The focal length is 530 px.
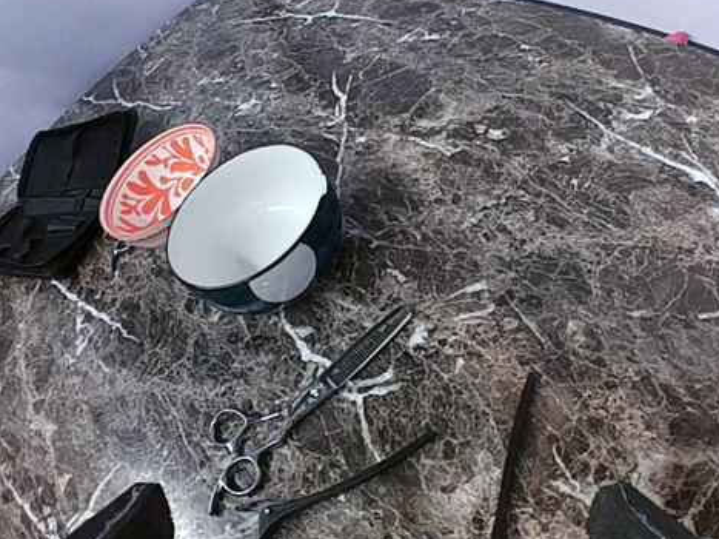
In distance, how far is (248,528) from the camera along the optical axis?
0.269 meters

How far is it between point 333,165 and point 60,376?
0.948 feet

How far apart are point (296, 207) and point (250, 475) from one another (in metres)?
0.173

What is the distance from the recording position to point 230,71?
0.564 m

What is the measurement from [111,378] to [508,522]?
299mm

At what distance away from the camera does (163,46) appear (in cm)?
69.9

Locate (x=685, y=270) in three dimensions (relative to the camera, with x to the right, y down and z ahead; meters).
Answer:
(0.183, 0.002, 0.258)

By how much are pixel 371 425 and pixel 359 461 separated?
2.1 cm

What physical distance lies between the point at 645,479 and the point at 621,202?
16.8 centimetres

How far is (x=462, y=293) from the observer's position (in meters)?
0.305

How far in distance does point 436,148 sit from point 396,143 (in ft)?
0.112

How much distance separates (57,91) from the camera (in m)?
0.737

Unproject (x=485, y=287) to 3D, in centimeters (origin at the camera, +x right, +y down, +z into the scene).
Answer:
(7.4, 1.0, 30.2)

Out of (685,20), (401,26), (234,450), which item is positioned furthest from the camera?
(401,26)

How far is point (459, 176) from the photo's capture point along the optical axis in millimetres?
355

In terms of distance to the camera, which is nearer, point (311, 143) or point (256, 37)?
point (311, 143)

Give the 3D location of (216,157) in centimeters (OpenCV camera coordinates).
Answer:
(-10.6, -8.2, 37.4)

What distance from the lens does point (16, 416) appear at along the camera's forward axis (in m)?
0.388

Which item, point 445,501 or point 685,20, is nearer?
point 445,501

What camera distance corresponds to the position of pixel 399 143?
1.291 feet

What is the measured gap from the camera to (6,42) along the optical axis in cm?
64.4

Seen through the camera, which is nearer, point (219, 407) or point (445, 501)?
point (445, 501)

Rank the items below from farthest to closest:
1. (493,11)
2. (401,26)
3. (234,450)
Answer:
(401,26), (493,11), (234,450)
